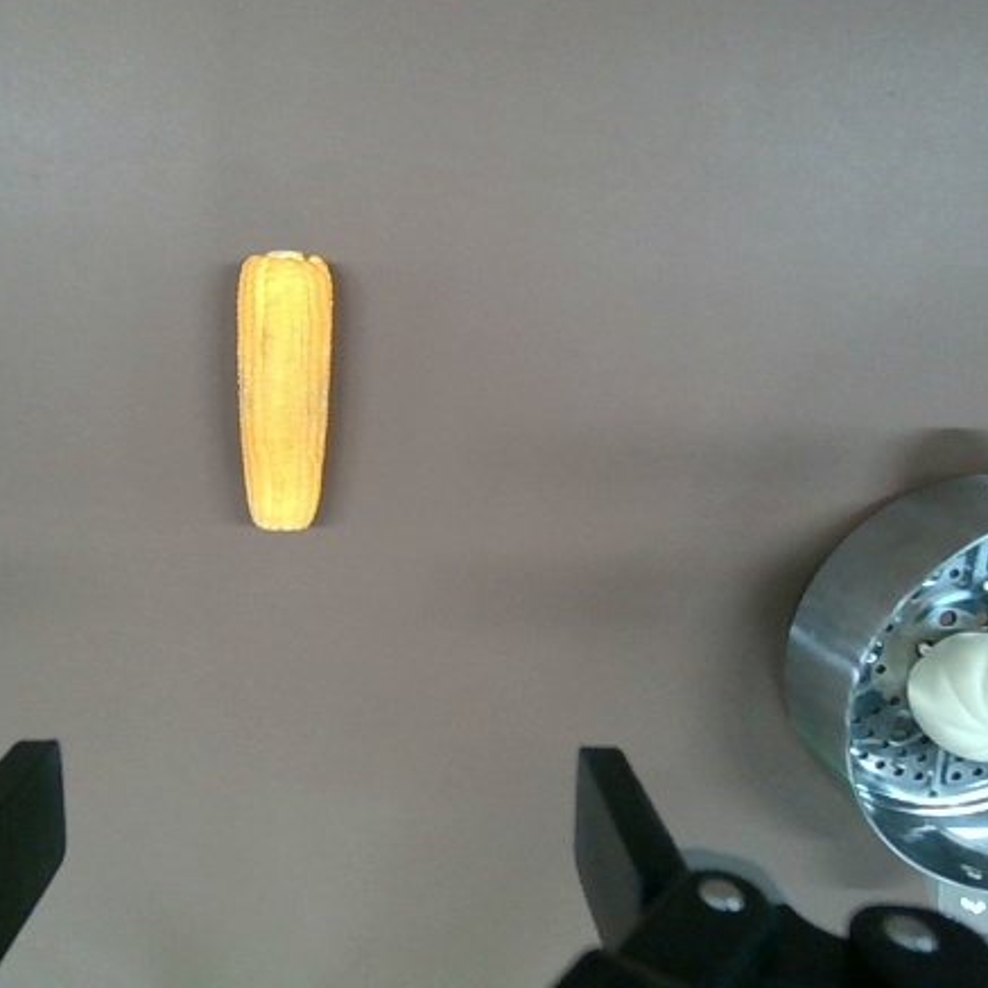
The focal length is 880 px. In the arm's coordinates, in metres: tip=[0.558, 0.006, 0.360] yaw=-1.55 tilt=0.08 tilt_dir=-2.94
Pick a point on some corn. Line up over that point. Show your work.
Corn: at (286, 288)
Where the gripper would land: (352, 433)
Offset right in the picture ~ -0.033 m
Offset up in the picture ~ 0.087 m
Picture right, in the arm's axes = (cos(yaw), sin(yaw)) = (cos(-1.55), sin(-1.55)) = (0.021, -1.000)
Picture up, in the arm's axes = (-sin(yaw), cos(yaw)) = (1.000, 0.021)
Move = offset right * picture right + offset up * picture up = -0.033 * (0.021, -1.000) + 0.087 * (1.000, 0.021) = (0.086, 0.035) m
Target = tip + move = (0.558, 0.006) + (0.086, 0.035) = (0.644, 0.041) m
Distance to move = sqrt(0.086**2 + 0.035**2) = 0.093 m
Already lined up (within 0.02 m)? 0.093 >= 0.02, so no
